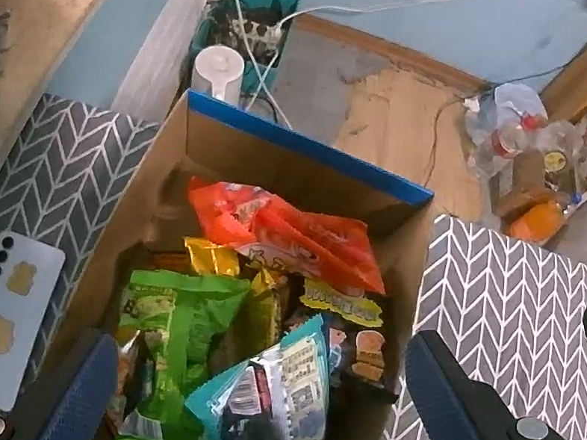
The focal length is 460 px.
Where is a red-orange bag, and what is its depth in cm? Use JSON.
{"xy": [251, 220], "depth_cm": 30.0}
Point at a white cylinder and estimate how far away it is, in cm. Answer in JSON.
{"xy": [217, 72], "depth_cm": 105.3}
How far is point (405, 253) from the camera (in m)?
0.369
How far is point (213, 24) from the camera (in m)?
1.292
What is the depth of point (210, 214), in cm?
30.3
